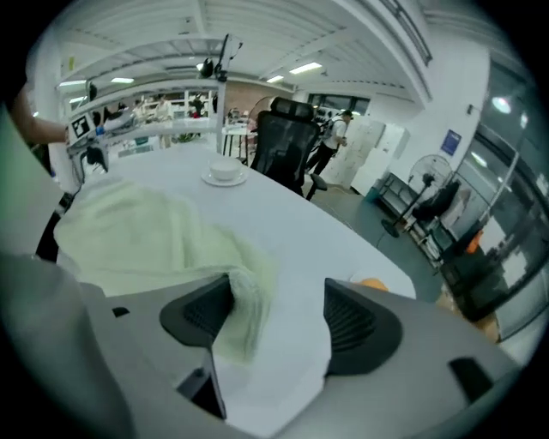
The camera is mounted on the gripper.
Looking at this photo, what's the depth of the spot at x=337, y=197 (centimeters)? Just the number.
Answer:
216.2
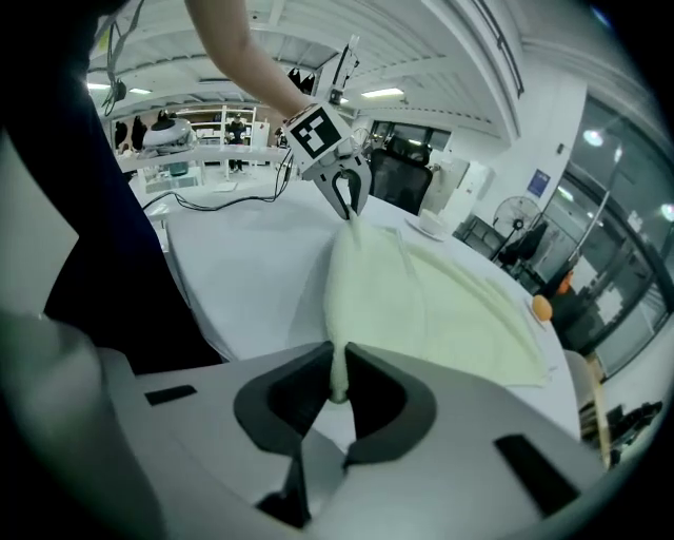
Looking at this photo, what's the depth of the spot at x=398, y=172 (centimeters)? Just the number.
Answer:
102.5
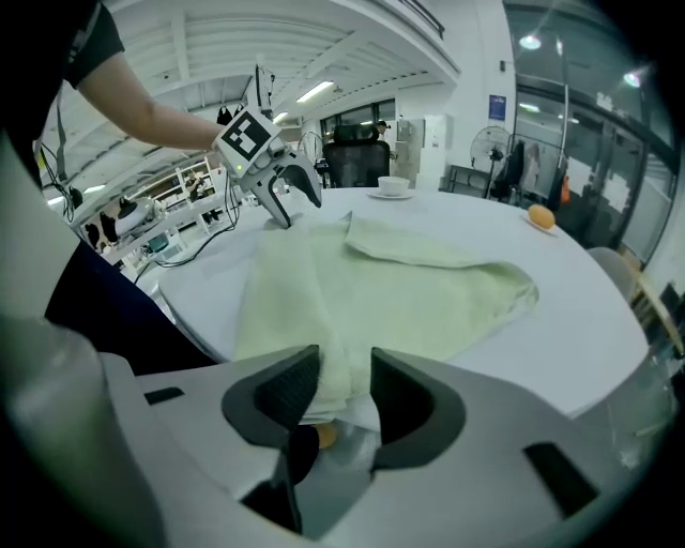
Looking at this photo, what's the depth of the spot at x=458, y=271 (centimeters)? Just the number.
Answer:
19.1
